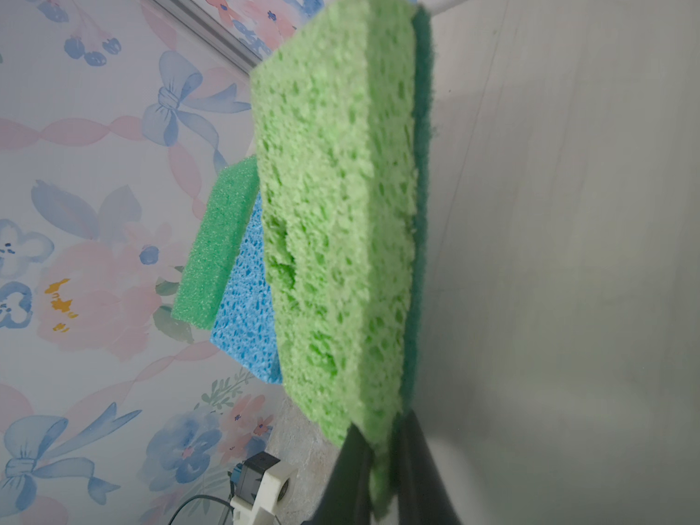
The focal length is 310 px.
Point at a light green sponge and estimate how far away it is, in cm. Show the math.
Position in the image: (332, 90)
Edges: (334, 2), (334, 441)
Size in pixels = 441 - 2 = 439 px
Physical size ≈ 11.0 cm
Distance from the camera = focal length × physical size / size in pixels = 310 × 11.0 / 439 = 7.8 cm
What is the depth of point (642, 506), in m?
0.07
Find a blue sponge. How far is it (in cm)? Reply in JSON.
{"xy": [243, 334], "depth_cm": 16.7}
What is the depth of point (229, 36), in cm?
53.8
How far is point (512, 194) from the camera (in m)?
0.11
